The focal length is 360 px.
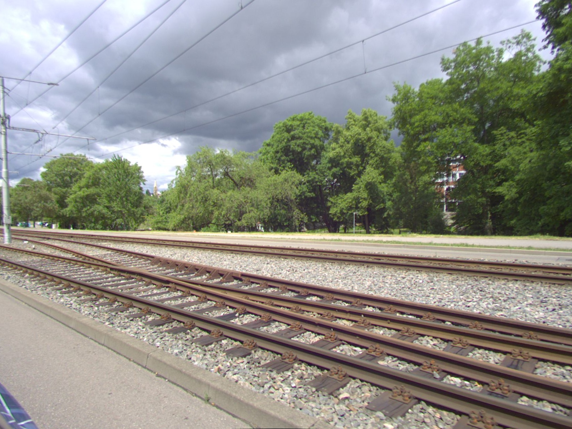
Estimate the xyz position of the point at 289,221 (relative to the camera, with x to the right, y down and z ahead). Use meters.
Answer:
(0.51, 0.99, 49.36)

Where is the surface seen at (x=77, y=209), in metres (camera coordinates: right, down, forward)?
(-35.43, -0.88, 59.91)

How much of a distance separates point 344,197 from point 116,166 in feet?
117

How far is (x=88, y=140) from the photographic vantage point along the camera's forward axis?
88.6 feet

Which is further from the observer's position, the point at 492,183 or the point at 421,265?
the point at 492,183

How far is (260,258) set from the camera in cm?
1264

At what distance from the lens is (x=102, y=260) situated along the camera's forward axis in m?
13.3

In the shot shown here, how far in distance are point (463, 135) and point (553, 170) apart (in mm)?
7183

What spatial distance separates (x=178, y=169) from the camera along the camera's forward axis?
4124 centimetres

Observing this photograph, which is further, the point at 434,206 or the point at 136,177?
the point at 136,177

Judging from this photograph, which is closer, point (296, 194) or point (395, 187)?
point (296, 194)

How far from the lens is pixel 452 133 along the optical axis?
107 ft

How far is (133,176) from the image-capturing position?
2632 inches

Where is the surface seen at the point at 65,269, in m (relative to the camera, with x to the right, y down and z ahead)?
(-7.19, 1.74, 11.52)

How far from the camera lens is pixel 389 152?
44.7 metres

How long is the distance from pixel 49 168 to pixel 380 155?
6981 centimetres

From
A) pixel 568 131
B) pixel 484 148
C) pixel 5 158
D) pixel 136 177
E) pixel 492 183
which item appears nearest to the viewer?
pixel 568 131

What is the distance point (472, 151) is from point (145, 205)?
179 ft

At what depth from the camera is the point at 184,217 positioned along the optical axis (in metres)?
37.9

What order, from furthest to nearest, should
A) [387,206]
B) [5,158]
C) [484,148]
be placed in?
[387,206] → [484,148] → [5,158]

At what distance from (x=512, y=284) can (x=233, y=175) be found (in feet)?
135

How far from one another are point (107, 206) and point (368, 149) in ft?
131

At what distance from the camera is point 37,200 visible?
2456 inches
